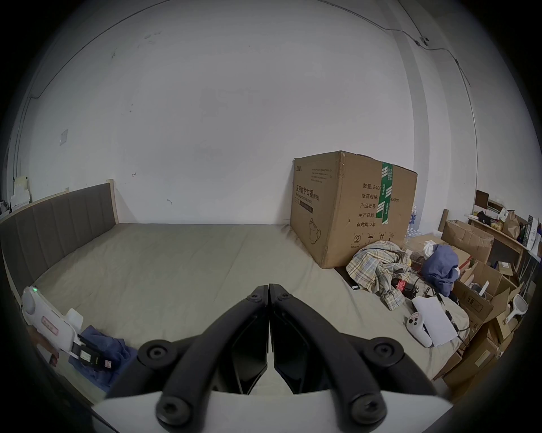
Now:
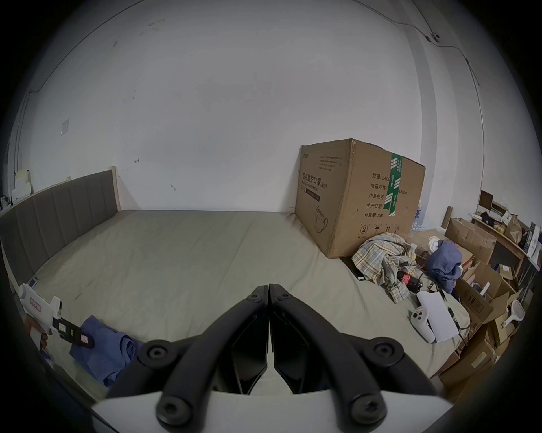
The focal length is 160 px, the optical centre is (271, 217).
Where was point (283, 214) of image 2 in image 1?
[278, 226]
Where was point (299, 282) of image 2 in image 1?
[294, 291]
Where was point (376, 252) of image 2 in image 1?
[370, 261]
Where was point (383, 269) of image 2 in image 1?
[377, 277]
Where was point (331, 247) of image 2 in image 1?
[325, 258]
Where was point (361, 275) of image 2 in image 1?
[355, 284]
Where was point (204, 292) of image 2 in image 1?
[200, 304]
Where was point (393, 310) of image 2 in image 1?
[388, 317]
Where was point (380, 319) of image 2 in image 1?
[374, 327]
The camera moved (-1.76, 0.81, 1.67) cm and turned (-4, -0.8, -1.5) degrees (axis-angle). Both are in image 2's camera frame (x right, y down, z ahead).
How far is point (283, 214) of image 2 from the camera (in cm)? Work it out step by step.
Match in image 1: (278, 226)
Lens distortion: small
Without the rotation = (278, 226) rotated by (4, 0.8, 1.5) degrees = (280, 215)
Shift in x = 280 - 283 = -3 px, too small to triangulate
Depth ≈ 114.9 cm
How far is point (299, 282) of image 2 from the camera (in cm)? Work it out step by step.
Match in image 1: (294, 291)
Lens distortion: too large to triangulate
Depth ≈ 50.5 cm
